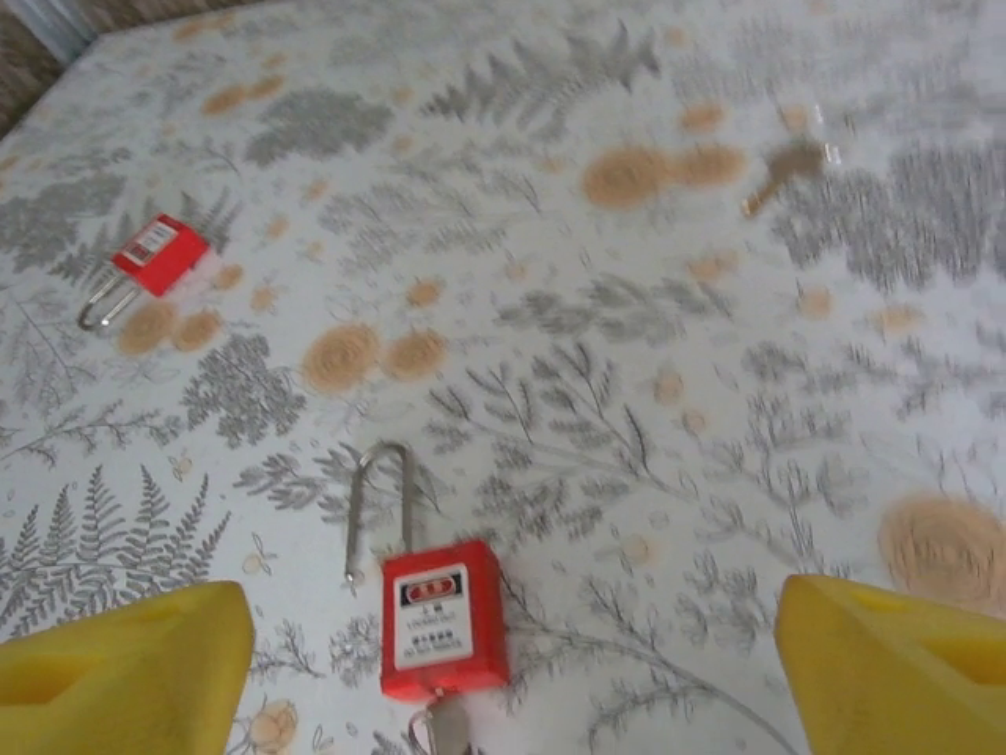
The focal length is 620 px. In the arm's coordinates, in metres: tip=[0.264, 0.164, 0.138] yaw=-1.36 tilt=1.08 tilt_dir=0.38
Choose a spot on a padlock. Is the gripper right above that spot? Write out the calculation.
Padlock: pixel (445, 623)
Where the gripper would land: (632, 709)
Error right in the image ≈ -0.054 m
Error up in the image ≈ 0.025 m
Image right, in the arm's axes = (cos(yaw), sin(yaw)) = (cos(-1.36), sin(-1.36)) = (0.209, -0.978)
Image up, in the arm's axes = (-sin(yaw), cos(yaw)) = (0.978, 0.209)
Move = error right × image right + error up × image up = -0.054 × (0.209, -0.978) + 0.025 × (0.978, 0.209) = (0.013, 0.058) m
Goal = tip + move = (0.264, 0.164) + (0.013, 0.058) = (0.277, 0.222) m
Distance to move = √(0.013² + 0.058²) = 0.059 m
Lined up (within 0.02 m)? 0.059 ≥ 0.02, so no
